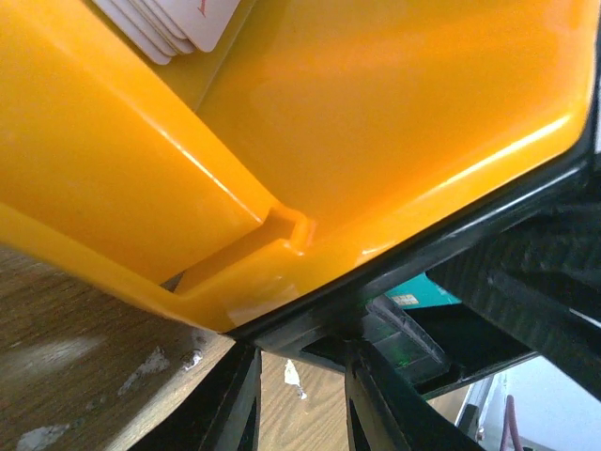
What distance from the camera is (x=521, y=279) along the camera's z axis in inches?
3.21

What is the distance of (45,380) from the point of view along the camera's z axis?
0.071 metres

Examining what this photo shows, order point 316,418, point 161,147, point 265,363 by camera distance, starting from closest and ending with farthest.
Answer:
point 161,147
point 265,363
point 316,418

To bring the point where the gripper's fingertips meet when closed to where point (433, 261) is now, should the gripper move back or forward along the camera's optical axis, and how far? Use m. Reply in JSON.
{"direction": "back", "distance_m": 0.034}

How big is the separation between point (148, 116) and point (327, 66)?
0.127ft

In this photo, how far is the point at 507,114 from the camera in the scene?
0.049m

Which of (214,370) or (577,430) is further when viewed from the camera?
(577,430)

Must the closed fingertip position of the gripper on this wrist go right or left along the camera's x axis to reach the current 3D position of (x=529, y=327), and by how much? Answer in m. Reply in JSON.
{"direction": "right", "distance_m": 0.051}

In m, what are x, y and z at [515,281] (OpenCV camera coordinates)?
(0.048, 0.012, 0.081)

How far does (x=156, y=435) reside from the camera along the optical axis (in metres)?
0.053

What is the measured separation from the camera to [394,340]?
0.329ft

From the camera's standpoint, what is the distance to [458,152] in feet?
0.165

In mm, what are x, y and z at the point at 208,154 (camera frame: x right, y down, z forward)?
(-12, -10, 47)

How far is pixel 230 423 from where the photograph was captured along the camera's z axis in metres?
0.067

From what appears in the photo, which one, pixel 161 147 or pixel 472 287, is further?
pixel 472 287

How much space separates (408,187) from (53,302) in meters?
0.069

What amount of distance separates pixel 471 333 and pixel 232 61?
0.121m

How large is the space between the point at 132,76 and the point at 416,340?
10.0cm

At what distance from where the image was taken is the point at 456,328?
13.5 centimetres

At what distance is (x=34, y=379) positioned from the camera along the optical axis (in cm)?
7.0

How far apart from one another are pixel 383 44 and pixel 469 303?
6.1cm

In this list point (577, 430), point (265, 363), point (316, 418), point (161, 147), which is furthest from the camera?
point (577, 430)

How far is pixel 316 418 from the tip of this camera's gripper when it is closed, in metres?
0.072

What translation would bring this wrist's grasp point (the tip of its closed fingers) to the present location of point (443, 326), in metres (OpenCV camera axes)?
(0.052, 0.001, 0.039)

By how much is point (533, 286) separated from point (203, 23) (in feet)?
0.300

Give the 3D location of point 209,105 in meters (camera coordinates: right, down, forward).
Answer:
(-0.020, -0.028, 0.083)

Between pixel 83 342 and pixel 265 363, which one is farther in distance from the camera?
pixel 265 363
